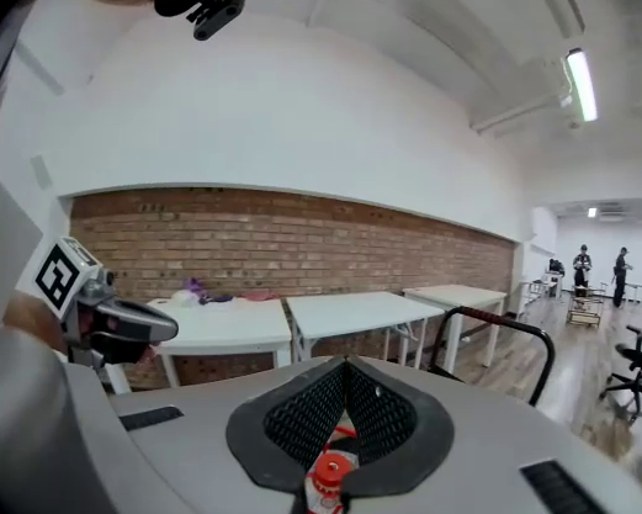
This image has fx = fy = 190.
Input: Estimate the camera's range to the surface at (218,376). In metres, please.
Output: 1.09 m
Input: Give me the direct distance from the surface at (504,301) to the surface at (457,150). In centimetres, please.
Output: 267 cm
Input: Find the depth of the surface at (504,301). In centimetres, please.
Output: 225 cm
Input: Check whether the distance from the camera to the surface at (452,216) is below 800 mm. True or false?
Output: false
